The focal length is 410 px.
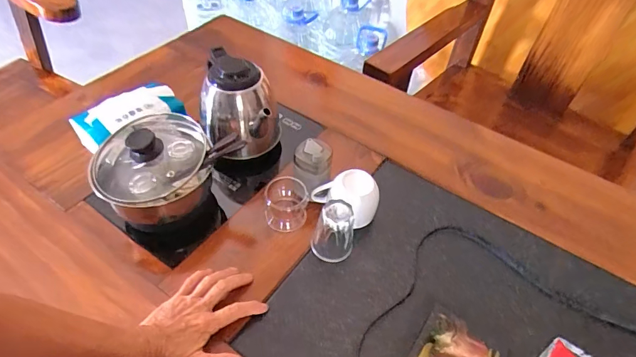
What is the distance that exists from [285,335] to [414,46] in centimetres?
91.3

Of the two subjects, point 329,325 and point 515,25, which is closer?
point 329,325

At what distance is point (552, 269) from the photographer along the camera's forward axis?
0.595m

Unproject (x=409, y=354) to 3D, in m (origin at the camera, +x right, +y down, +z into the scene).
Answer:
(0.112, 0.215, 0.501)

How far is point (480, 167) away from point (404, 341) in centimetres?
35.5

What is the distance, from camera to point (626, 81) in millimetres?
1353

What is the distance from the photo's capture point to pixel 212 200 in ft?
2.035

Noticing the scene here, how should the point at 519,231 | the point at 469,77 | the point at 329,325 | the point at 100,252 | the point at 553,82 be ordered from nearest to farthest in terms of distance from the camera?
the point at 329,325 < the point at 100,252 < the point at 519,231 < the point at 553,82 < the point at 469,77

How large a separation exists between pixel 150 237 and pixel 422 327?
15.98 inches

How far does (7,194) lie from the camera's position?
0.635 meters

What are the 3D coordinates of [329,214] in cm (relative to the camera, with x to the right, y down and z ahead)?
(1.6, 4.9, 55.6)

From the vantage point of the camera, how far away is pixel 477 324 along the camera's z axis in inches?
20.91

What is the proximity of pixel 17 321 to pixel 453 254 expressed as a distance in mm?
520

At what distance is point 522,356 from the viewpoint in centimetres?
51.6

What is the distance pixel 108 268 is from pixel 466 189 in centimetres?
55.4

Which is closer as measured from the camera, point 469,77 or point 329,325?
point 329,325

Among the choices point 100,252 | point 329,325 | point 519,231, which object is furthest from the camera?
point 519,231

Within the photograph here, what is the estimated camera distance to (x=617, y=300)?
1.852ft

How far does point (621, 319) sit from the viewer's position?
55.0cm

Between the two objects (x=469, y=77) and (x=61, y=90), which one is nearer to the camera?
(x=61, y=90)

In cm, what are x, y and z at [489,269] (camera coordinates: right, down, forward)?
(24.5, 13.0, 58.6)

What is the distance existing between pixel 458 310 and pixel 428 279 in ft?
0.184

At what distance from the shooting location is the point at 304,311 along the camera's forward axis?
0.531 meters
